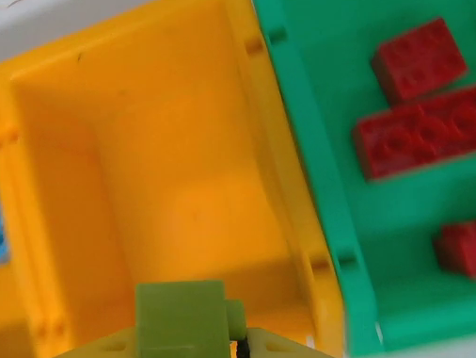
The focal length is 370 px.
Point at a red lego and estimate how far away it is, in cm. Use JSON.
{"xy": [421, 60], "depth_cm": 18.1}
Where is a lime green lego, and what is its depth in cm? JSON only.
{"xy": [183, 317], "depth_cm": 7.4}
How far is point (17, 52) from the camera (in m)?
0.255
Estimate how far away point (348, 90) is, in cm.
20.7
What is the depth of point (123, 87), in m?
0.195
